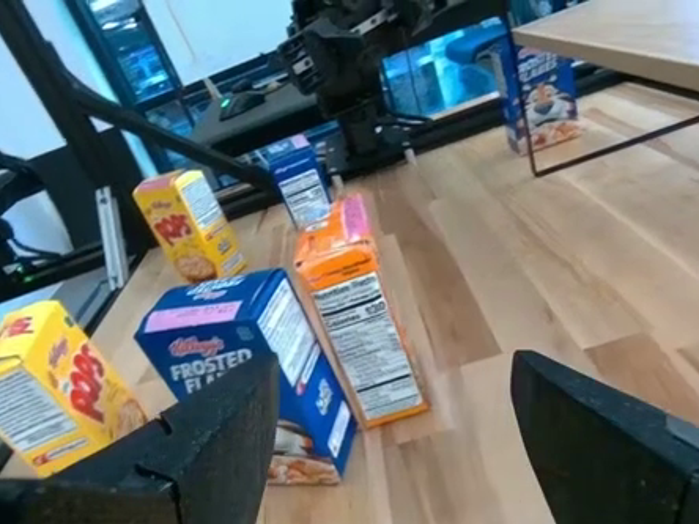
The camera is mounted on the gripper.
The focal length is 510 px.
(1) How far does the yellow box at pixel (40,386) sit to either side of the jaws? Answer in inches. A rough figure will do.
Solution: Left 7 inches.
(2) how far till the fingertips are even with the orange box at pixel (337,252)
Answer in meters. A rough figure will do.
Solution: 0.15 meters.
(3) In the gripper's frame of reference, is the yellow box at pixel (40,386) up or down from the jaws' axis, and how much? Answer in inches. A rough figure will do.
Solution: Down 4 inches.
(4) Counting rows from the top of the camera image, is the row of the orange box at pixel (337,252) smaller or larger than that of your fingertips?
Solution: Smaller.
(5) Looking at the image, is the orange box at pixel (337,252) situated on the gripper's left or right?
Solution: Left.
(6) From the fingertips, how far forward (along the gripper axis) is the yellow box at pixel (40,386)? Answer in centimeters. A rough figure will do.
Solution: 15 centimeters.
